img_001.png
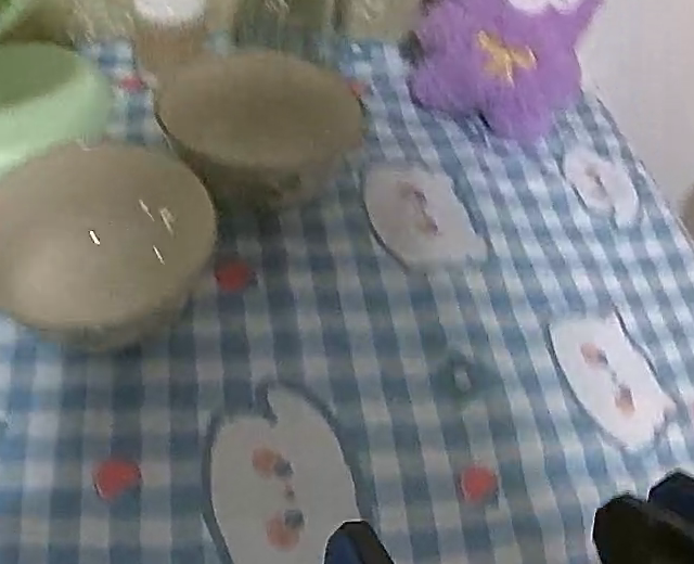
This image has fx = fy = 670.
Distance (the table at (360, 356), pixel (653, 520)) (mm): 255
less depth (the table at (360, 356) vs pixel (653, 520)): pixel (653, 520)
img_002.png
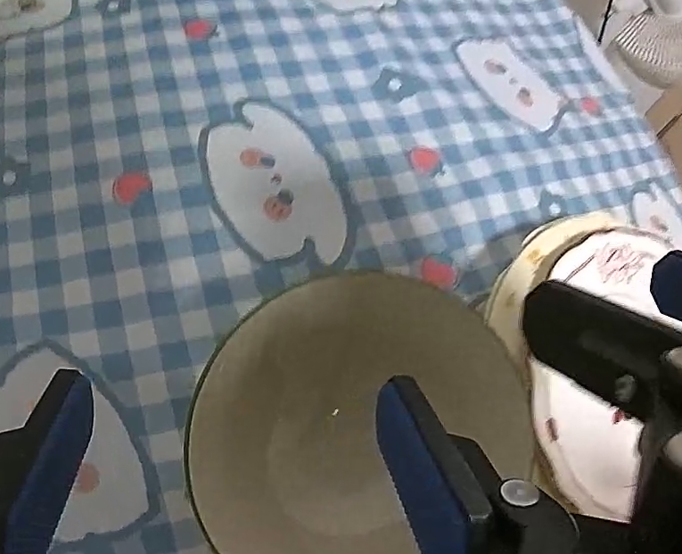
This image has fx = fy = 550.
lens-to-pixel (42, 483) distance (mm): 79
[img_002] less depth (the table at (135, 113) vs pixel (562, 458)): pixel (562, 458)
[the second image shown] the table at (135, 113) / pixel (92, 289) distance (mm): 119
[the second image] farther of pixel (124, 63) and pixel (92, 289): pixel (124, 63)
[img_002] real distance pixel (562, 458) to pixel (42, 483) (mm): 235
